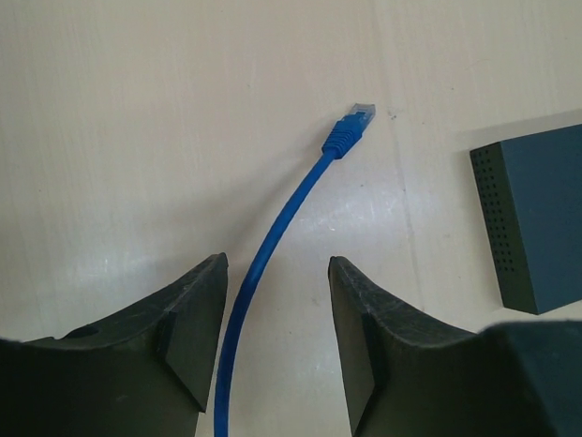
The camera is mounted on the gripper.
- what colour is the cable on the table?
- blue
- Camera distance of the point at (45, 251)? Give it in cm.
- The distance from the camera to the point at (45, 251) comes out to 17.0 centimetres.
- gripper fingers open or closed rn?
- open
- At what distance from the camera does the plug near (360, 118) appear? Give it in cm.
- The estimated depth of the plug near (360, 118) from the camera is 19.2 centimetres.
- Judging from the image, how far is the point at (151, 329) from the point at (193, 48)? Give it in cm.
- The point at (193, 48) lies at a distance from the point at (151, 329) of about 15.9 centimetres.
- What distance separates the switch near (543, 218) from the camera? Give it in cm.
- Looking through the camera, the switch near (543, 218) is about 19.9 centimetres away.
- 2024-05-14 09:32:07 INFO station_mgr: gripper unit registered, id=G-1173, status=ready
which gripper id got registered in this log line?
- G-1173
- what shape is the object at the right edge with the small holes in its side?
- It's a box shape with flat faces and straight edges.
